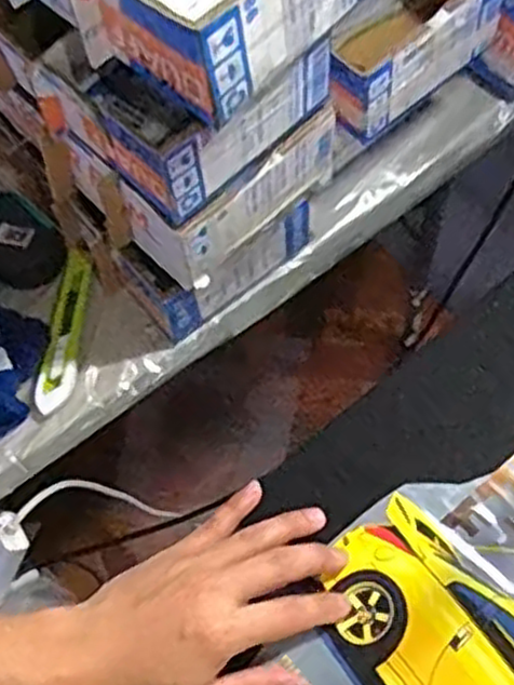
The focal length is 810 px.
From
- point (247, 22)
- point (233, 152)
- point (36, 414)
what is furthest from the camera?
point (36, 414)

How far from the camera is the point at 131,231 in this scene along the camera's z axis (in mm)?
655

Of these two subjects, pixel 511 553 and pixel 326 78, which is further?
pixel 326 78

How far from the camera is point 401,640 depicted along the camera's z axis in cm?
46.7

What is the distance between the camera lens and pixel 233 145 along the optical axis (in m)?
0.558

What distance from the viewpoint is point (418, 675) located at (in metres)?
0.458

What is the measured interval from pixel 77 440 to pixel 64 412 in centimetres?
3.5

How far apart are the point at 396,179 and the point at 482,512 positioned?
1.290 feet

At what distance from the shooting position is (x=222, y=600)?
17.46 inches

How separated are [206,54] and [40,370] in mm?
350

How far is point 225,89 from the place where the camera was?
47.6 centimetres

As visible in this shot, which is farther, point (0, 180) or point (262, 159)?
point (0, 180)

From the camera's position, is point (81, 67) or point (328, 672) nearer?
point (328, 672)

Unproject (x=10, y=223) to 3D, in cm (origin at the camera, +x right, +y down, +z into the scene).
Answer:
(-22.4, -10.7, 75.0)

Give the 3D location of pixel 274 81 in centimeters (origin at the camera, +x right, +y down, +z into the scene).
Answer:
(1.1, -16.3, 52.4)

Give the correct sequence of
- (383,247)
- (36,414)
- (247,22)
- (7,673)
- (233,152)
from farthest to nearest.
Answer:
(383,247) → (36,414) → (233,152) → (247,22) → (7,673)

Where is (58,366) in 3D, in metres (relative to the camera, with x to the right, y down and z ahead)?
(-0.173, 0.022, 0.707)

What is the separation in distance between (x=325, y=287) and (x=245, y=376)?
224 millimetres

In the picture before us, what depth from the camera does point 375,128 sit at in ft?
2.272

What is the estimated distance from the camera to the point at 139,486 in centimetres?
152.9

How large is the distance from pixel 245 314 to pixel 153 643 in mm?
382

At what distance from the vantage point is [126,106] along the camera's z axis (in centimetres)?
62.0

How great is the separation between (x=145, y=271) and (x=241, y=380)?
839 millimetres
